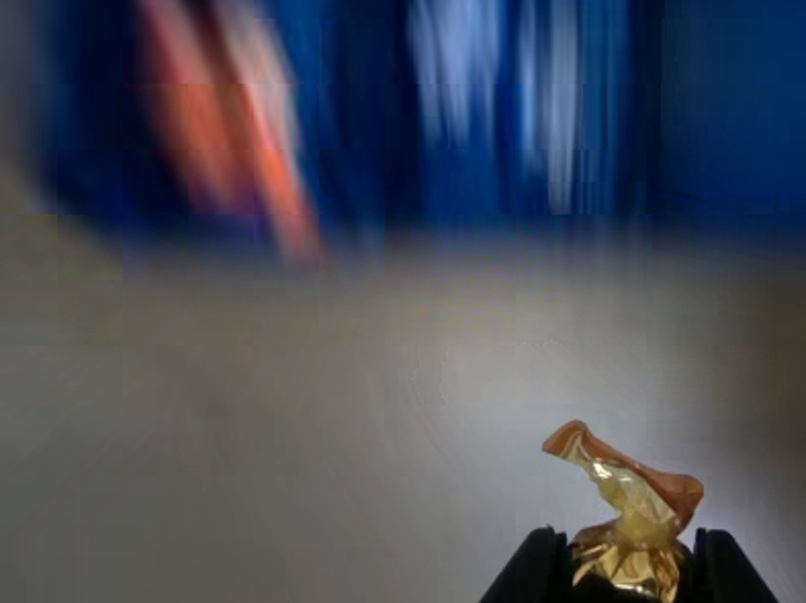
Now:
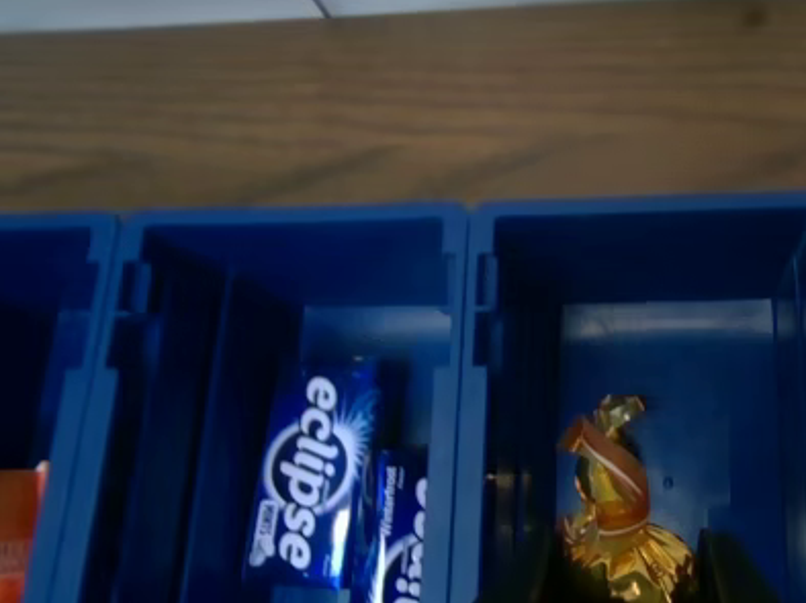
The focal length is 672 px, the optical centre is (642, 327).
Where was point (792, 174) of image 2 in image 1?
out of view
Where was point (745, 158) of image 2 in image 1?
out of view
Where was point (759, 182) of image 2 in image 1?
out of view
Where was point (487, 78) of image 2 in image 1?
out of view
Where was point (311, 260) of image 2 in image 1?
out of view
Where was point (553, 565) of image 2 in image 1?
on the gripper
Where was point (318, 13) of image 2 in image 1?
out of view
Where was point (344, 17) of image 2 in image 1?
out of view
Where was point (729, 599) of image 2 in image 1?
on the gripper
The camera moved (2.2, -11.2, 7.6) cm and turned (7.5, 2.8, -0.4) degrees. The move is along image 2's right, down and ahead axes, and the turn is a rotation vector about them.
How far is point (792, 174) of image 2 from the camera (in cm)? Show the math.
Match in image 1: out of view, so can't triangulate
Estimated depth ≈ 27.0 cm
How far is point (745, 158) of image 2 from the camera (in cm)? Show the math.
Match in image 1: out of view, so can't triangulate
Estimated depth ≈ 27.2 cm
